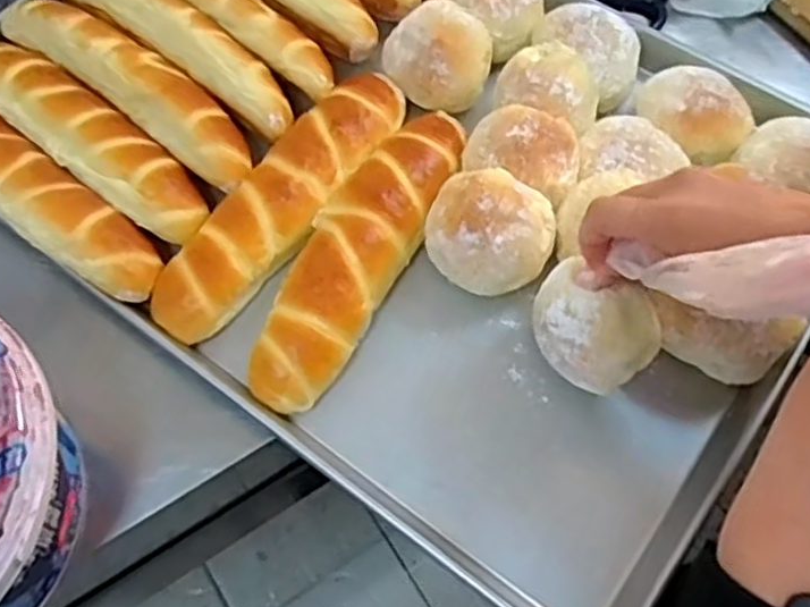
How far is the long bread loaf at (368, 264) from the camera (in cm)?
49.8
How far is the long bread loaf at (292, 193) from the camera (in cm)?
51.8
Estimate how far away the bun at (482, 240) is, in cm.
49.0
